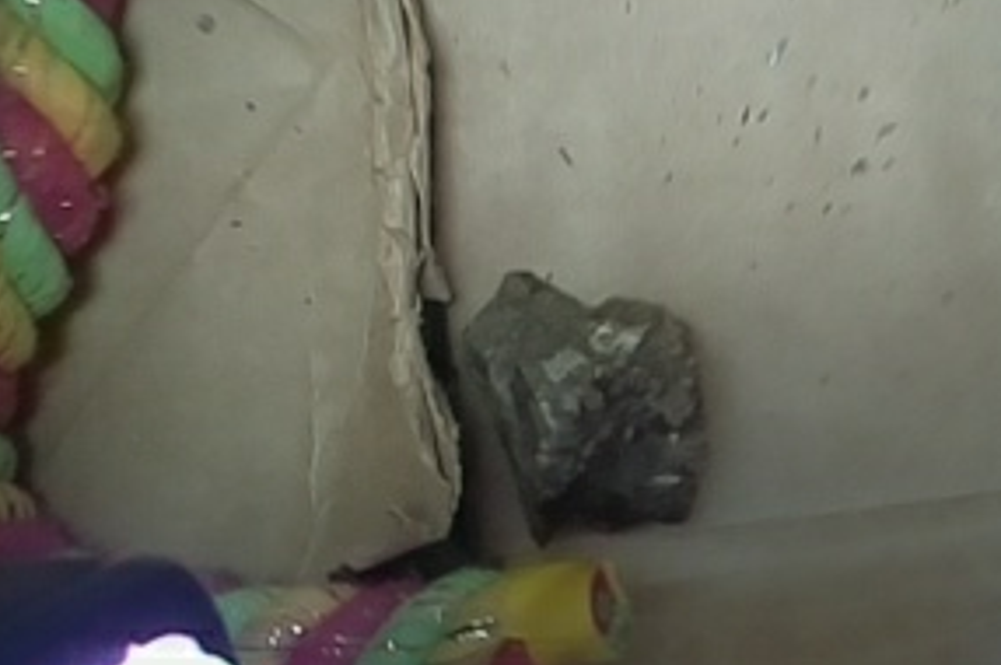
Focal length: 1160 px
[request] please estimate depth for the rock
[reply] 6.3 inches.
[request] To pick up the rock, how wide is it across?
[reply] 1.2 inches.
